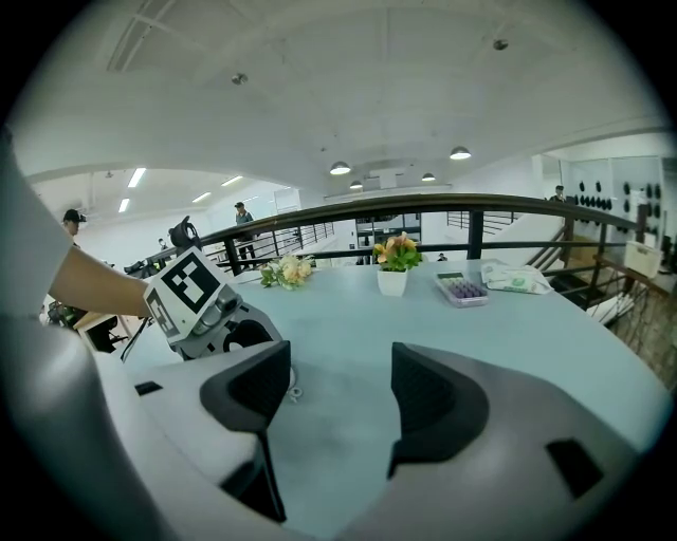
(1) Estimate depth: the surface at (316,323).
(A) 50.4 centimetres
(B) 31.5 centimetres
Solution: B
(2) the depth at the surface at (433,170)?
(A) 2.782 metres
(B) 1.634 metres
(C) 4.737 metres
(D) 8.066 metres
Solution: C
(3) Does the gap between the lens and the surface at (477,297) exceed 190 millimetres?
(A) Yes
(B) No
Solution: A
